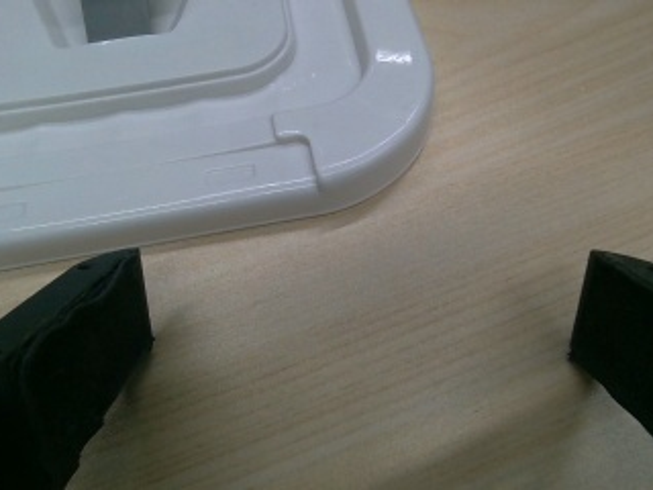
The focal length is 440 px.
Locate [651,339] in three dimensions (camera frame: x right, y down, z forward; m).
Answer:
(0.050, 0.015, 0.068)

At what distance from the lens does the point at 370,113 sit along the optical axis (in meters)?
0.112

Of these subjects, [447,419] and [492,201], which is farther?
[492,201]

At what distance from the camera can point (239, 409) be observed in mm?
94

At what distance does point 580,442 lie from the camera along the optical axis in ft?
0.299

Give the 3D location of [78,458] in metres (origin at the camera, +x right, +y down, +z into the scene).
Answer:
(-0.037, 0.032, 0.066)

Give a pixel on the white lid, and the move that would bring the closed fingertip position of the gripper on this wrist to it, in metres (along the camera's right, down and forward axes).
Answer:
(141, 123), offset (-0.058, -0.040, 0.005)

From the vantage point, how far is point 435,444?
91 mm

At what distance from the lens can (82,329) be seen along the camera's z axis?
0.220 ft

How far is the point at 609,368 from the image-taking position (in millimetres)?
78

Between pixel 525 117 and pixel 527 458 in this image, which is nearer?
pixel 527 458

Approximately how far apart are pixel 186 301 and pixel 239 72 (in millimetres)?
63

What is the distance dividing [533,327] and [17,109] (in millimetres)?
140

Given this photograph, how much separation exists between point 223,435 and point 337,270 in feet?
0.145

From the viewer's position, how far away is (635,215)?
0.114 meters

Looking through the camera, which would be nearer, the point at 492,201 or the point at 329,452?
the point at 329,452

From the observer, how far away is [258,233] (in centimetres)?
11.1
